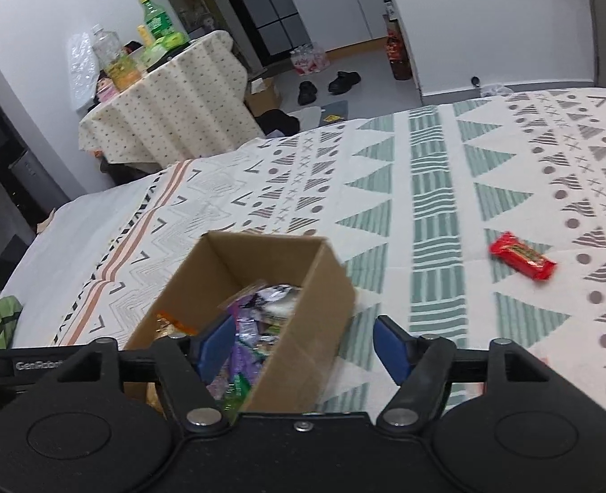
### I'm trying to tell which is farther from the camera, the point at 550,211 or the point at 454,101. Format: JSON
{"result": "point at 454,101"}

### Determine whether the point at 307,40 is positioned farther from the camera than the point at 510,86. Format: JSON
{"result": true}

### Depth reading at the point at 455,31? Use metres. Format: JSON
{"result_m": 1.1}

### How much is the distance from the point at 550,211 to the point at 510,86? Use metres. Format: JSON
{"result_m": 1.3}

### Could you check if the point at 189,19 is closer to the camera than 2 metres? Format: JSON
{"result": false}

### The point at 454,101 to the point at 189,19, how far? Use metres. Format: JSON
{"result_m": 2.5}

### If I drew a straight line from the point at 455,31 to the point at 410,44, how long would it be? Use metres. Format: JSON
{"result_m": 0.2}

